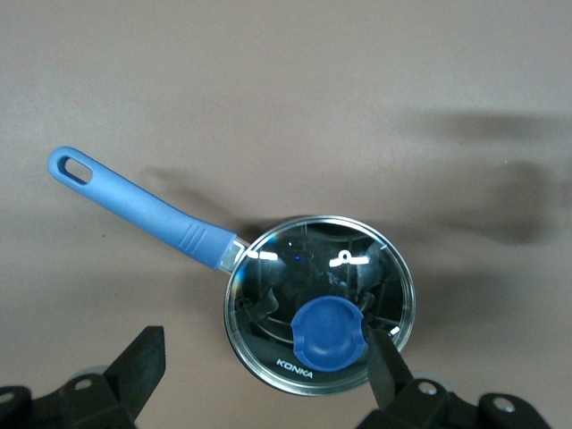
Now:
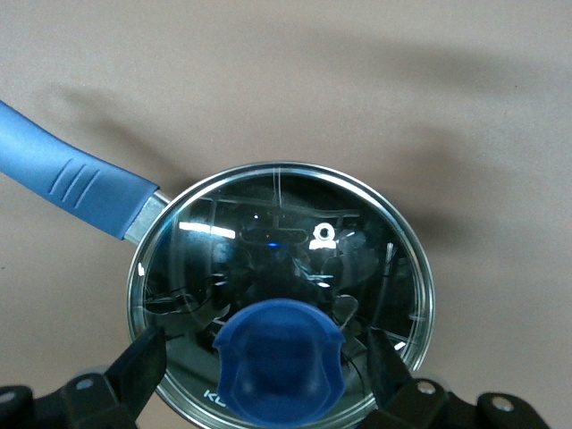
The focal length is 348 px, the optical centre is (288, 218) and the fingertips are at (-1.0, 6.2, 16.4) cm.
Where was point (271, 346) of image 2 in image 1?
[322, 324]
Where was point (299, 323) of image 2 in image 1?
[338, 310]
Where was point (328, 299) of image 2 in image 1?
[351, 296]
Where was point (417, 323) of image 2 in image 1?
[405, 311]
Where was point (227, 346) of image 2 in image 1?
[298, 325]
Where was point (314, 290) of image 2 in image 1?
[342, 291]
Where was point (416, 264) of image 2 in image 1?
[400, 273]
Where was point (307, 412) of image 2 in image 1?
[344, 361]
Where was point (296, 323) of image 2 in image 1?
[336, 309]
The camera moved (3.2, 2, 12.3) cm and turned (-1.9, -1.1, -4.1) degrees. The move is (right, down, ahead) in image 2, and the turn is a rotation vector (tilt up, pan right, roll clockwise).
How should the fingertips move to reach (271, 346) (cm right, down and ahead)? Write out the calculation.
Same point in image 1: (322, 324)
Lens distortion: small
Without the rotation = (322, 324) rotated by (1.9, 1.1, 4.1) degrees = (321, 314)
Disparity in x = 321 - 271 = 50 px
Pixels from centre = 321 - 288 = 33 px
Depth = (focal length · move right - pixels from centre · move ahead) / disparity = (348 · 3.2 - 33 · 12.3) / 50 = (1113.6 - 405.9) / 50 = 707.7 / 50 = 14.2 cm
Right of the camera = (x - centre x) · depth / focal length = (271 - 288) · 14.2 / 348 = -0.7 cm
Down from the camera = (y - centre y) · depth / focal length = (346 - 218) · 14.2 / 348 = 5.2 cm
Offset = (right, down, depth) - fingertips = (-0.7, 5.2, 14.2) - (-1.0, 6.2, 16.4) = (0.3, -1.0, -2.2) cm
Between the fingers? maybe
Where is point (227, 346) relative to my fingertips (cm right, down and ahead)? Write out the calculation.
Same point in image 1: (298, 325)
Lens distortion: small
Without the rotation = (298, 325) rotated by (1.9, 1.1, 4.1) degrees = (297, 313)
Disparity in x = 297 - 227 = 70 px
Pixels from centre = 297 - 288 = 9 px
Depth = (focal length · move right - pixels from centre · move ahead) / disparity = (348 · 3.2 - 9 · 12.3) / 70 = (1113.6 - 110.7) / 70 = 1002.9 / 70 = 14.3 cm
Right of the camera = (x - centre x) · depth / focal length = (227 - 288) · 14.3 / 348 = -2.5 cm
Down from the camera = (y - centre y) · depth / focal length = (346 - 218) · 14.3 / 348 = 5.3 cm
Offset = (right, down, depth) - fingertips = (-2.5, 5.3, 14.3) - (-1.0, 6.2, 16.4) = (-1.5, -0.9, -2.1) cm
Between the fingers? maybe
